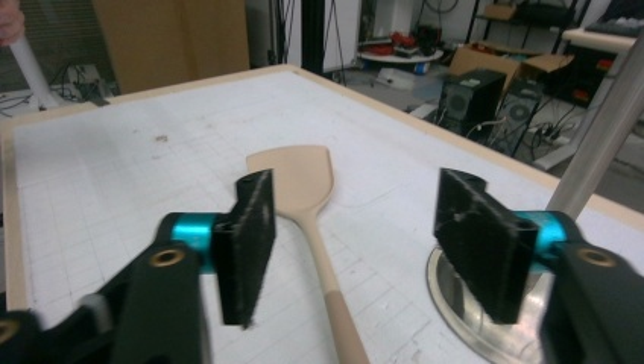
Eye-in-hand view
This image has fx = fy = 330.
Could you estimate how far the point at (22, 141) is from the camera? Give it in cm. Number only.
46.7
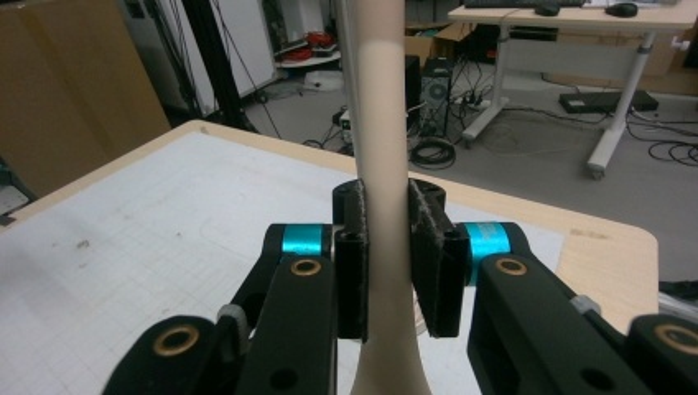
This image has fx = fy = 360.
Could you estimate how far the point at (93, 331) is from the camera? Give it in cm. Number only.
42.3
